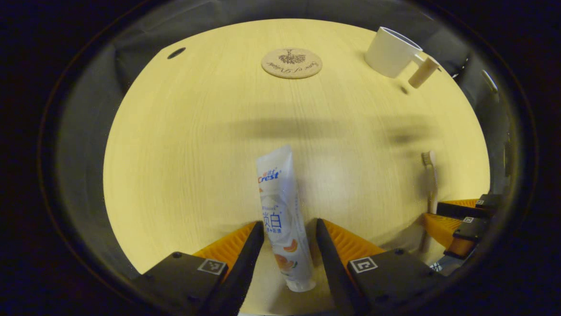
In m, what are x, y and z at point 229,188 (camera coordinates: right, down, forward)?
(-0.055, 0.037, 0.156)

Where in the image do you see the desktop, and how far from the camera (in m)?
(192, 142), 0.171 m

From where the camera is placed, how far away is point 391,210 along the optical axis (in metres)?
0.144

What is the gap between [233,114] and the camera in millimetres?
178

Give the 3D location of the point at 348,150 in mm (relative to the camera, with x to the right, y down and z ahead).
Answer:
(78, -10, 164)

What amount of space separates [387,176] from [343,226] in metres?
0.087

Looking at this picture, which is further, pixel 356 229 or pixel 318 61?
pixel 318 61

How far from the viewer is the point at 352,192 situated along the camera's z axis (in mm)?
152

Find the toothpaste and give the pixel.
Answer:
(282, 217)

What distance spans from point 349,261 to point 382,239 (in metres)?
0.123

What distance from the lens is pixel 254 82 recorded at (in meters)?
0.192

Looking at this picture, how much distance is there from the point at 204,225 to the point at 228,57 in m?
0.304

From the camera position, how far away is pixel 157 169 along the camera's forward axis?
6.48 inches

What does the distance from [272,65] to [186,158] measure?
197mm

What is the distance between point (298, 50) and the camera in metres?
0.209

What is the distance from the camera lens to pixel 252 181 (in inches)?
6.19

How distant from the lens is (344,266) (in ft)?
0.206
